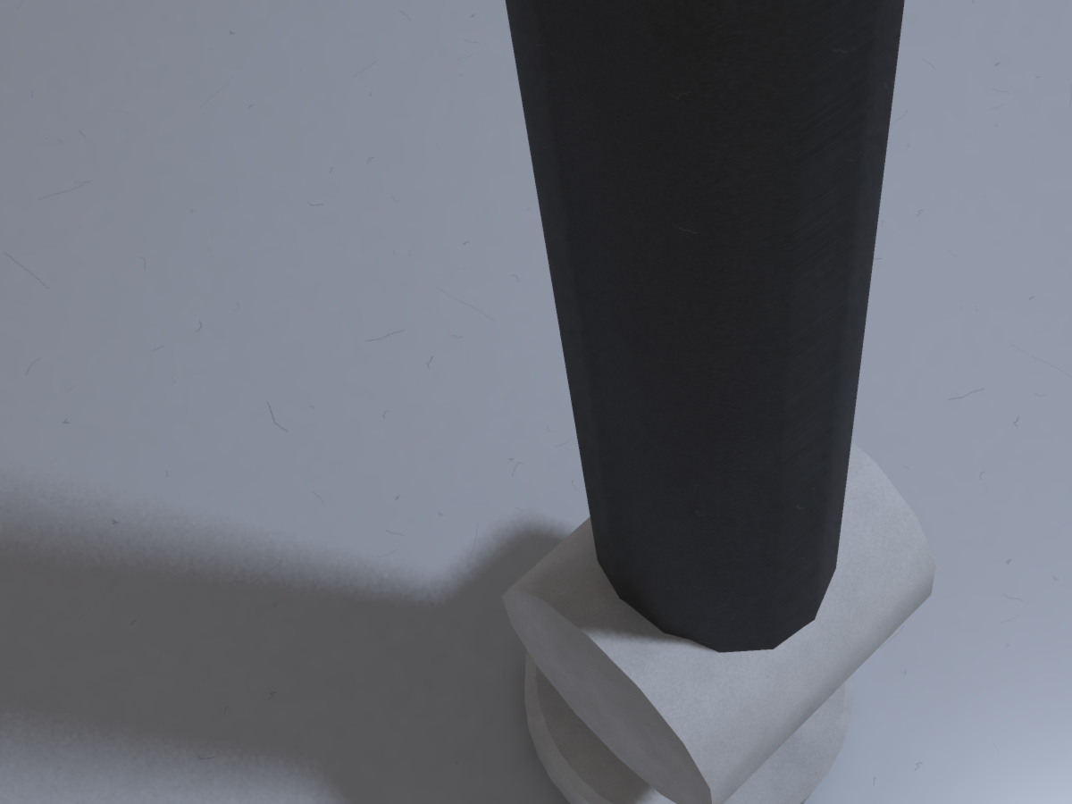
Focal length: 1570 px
Prompt: need distance the surface at (1016,54) to the surface at (770,81)
Response: 54.1 centimetres

Prompt: What's the range from the camera to the surface at (770,81)?
Response: 26.1 centimetres

Prompt: Does the surface at (461,130) appear closer to the camera than the surface at (811,462) in this picture? Answer yes or no.
Response: no

Prompt: delta depth the surface at (1024,694) vs the surface at (574,649)?
Response: 14.4 centimetres

Prompt: Distance to the surface at (1016,54) exceeds distance to the surface at (633,590) by how much?
Response: 30.9 centimetres

Prompt: Roughly how far is the surface at (633,590) from the surface at (461,130) in the actual scene?
Response: 34.4 centimetres

